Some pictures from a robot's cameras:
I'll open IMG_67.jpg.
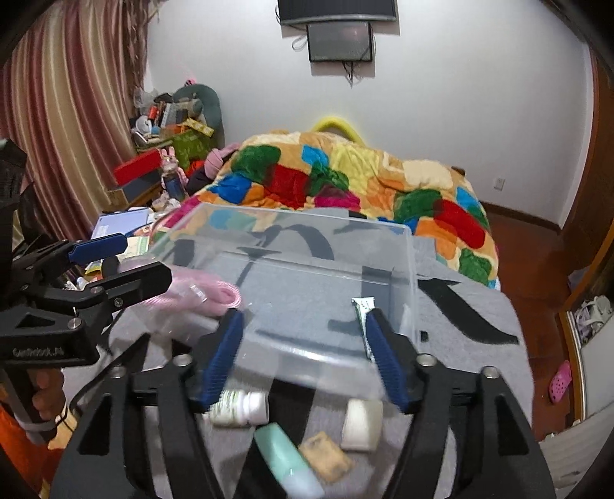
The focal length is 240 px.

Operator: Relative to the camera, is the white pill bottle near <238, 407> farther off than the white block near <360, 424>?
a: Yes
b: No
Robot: a
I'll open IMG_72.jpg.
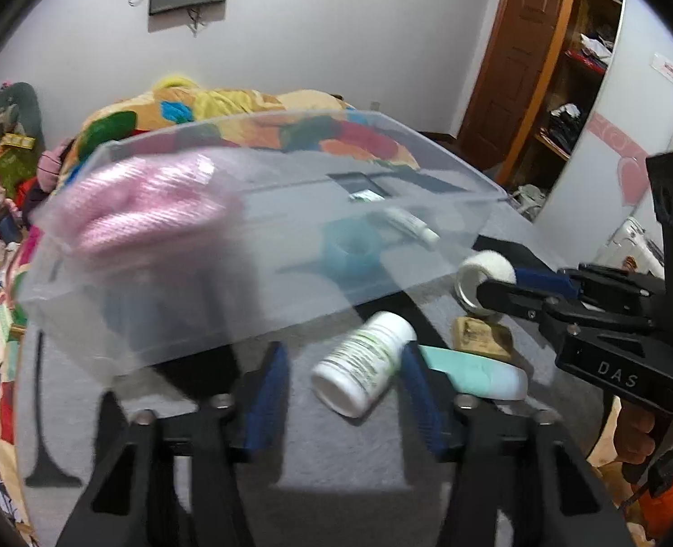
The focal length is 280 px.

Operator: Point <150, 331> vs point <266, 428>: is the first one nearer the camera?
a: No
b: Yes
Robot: a
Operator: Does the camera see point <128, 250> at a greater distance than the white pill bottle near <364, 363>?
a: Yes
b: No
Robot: b
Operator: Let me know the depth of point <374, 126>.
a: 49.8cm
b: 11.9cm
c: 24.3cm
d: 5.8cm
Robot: c
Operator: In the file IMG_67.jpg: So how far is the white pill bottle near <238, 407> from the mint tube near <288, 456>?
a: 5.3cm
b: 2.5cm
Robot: a
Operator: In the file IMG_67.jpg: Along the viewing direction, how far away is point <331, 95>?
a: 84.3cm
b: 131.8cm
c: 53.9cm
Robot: b
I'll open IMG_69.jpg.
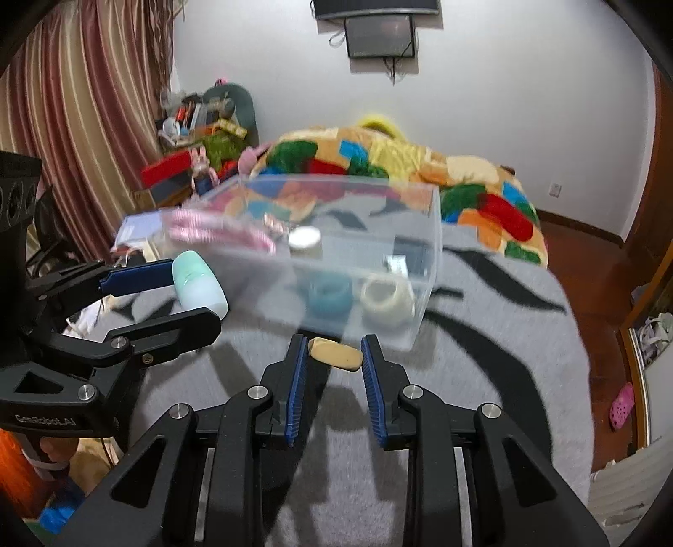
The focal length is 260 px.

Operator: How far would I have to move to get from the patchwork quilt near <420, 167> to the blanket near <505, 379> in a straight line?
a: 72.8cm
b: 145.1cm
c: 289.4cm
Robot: a
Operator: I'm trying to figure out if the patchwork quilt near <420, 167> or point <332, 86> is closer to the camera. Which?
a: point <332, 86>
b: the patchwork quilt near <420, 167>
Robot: b
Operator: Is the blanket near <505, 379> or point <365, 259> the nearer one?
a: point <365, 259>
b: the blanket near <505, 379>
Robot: b
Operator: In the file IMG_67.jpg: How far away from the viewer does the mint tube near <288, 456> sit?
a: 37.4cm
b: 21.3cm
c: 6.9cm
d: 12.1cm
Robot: d
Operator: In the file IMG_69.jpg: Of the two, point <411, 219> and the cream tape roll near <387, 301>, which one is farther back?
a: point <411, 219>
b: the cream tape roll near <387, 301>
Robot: a
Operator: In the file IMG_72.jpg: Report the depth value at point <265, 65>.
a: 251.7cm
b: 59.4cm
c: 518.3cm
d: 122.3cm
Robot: d
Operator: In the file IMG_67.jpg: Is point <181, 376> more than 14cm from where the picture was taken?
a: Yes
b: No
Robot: b
